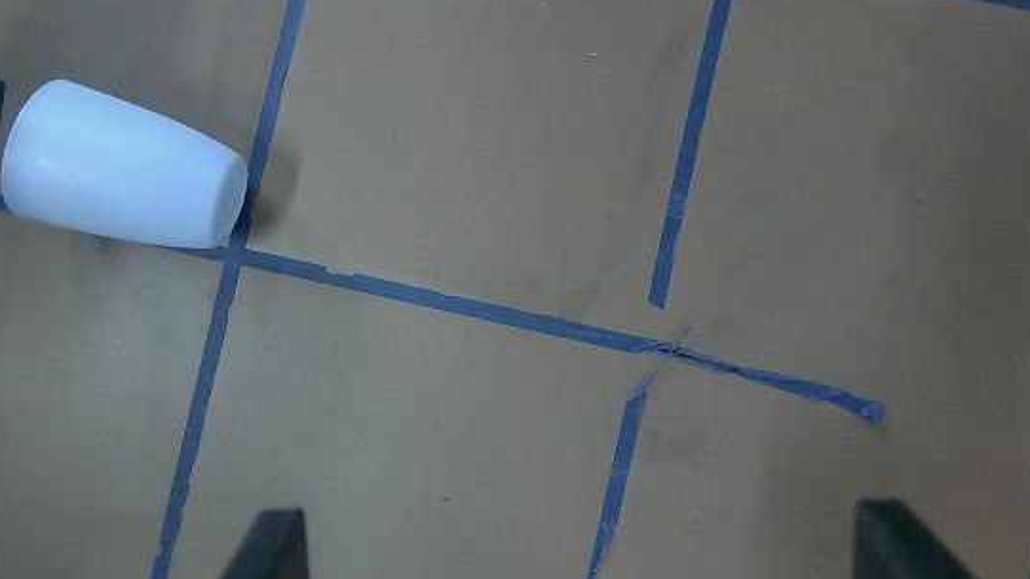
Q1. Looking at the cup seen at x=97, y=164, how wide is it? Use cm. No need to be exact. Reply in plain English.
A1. Edge to edge, the cup seen at x=97, y=164 spans 7 cm.

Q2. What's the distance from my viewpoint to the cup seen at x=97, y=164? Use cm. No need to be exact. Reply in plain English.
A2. Looking through the camera, the cup seen at x=97, y=164 is about 45 cm away.

